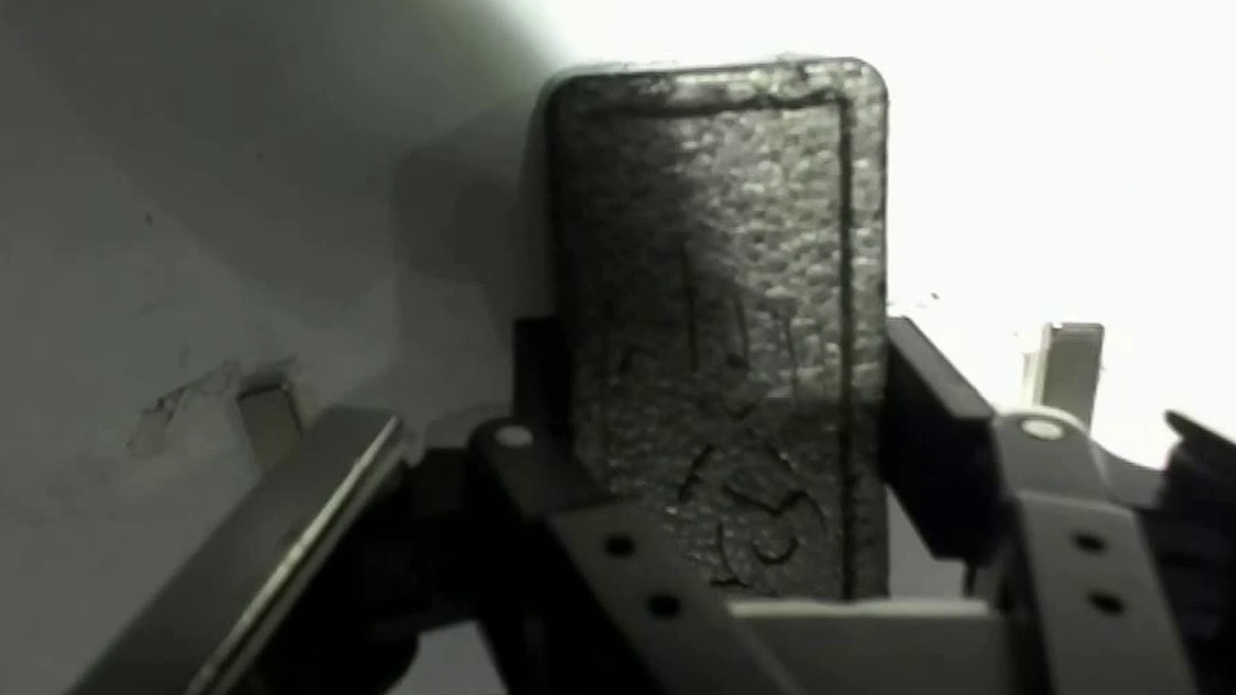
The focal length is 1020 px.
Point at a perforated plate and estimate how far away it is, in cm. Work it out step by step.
Location: (713, 161)
Endpoints: (568, 329), (884, 328)
Size in pixels = sqrt((884 - 568)**2 + (329 - 328)**2) = 316 px
Actual size ~ 4.6 cm
Depth = focal length * actual size / size in pixels = 1020 * 4.6 / 316 = 14.8 cm
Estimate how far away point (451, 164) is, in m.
0.18
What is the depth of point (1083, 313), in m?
0.18
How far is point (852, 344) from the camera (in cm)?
14.9
